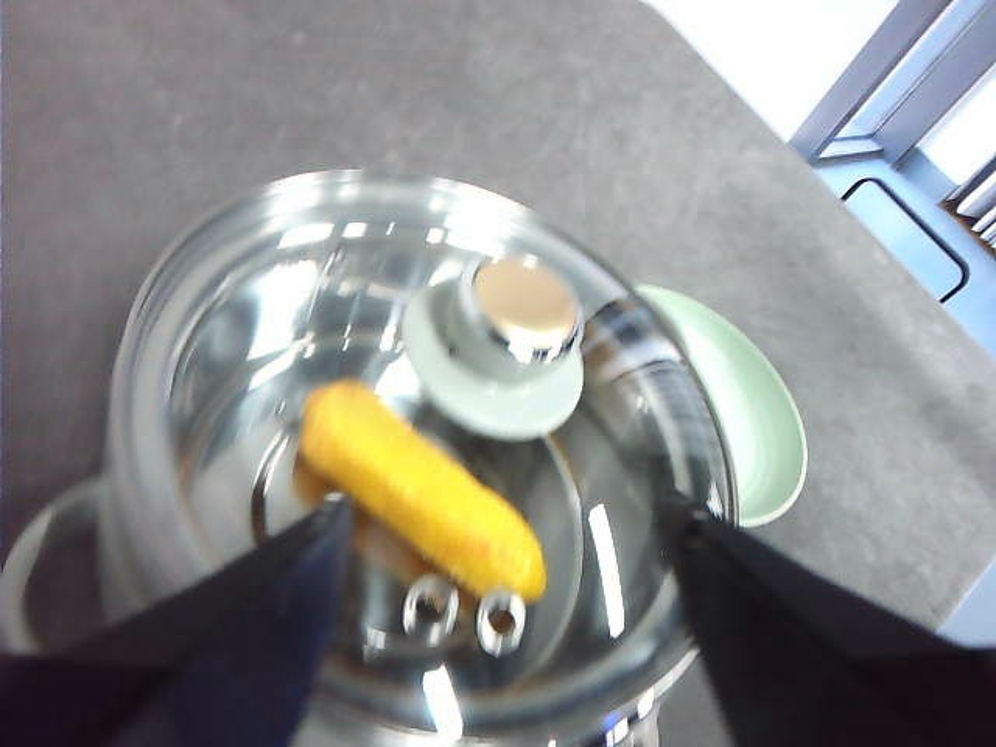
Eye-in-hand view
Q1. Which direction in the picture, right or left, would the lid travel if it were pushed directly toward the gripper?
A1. Right

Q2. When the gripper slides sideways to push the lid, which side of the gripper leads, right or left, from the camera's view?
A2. Left

